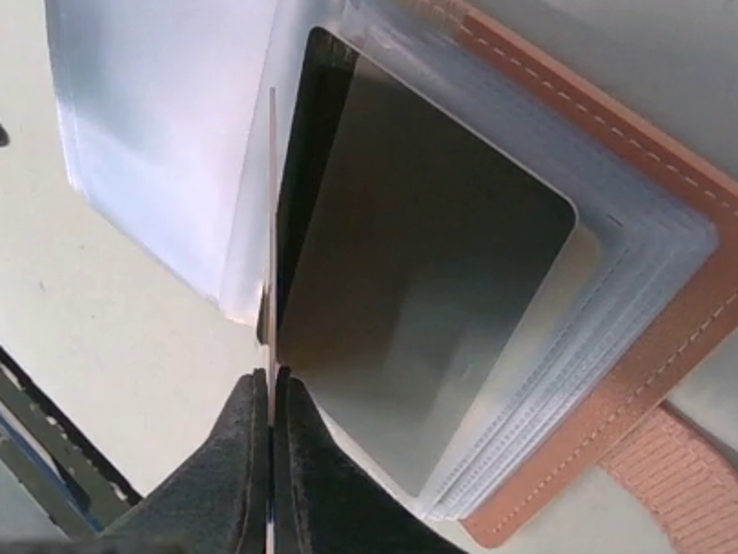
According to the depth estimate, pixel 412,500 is 6.8 inches from the camera.
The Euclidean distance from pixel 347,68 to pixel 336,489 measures 2.7 inches.
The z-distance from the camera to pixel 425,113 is 4.8 inches.
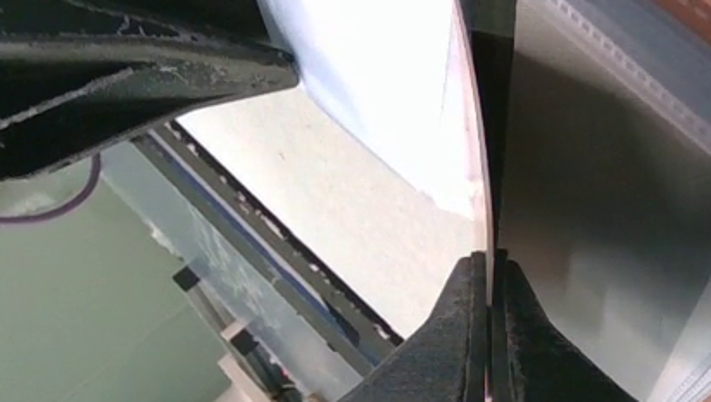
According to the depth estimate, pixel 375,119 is 7.2 inches from the camera.
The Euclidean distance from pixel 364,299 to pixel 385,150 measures 7.4 inches.
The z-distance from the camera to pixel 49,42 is 6.5 inches.
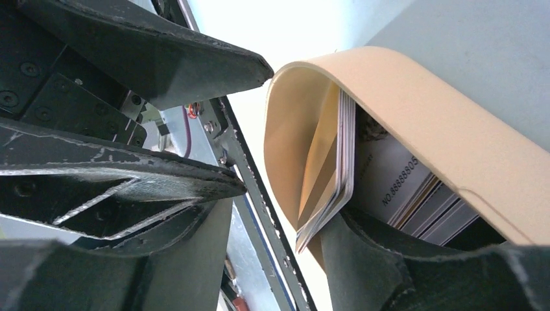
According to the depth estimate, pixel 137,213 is 4.7 inches from the camera.
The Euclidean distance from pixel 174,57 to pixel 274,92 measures 1.7 inches.
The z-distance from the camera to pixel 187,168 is 3.5 inches.
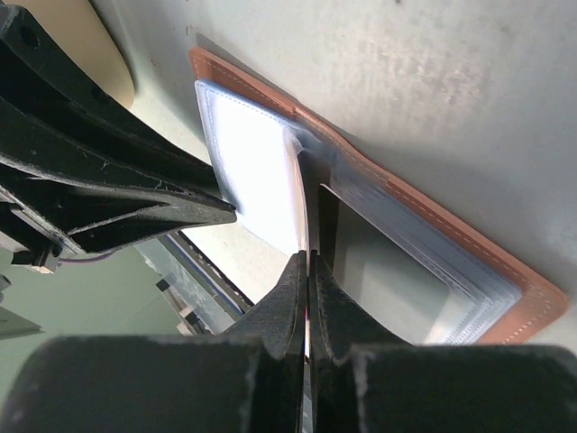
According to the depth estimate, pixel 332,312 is 3.5 inches from the camera.
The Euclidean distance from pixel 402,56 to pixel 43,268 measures 7.5 inches.
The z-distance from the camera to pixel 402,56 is 3.6 inches.
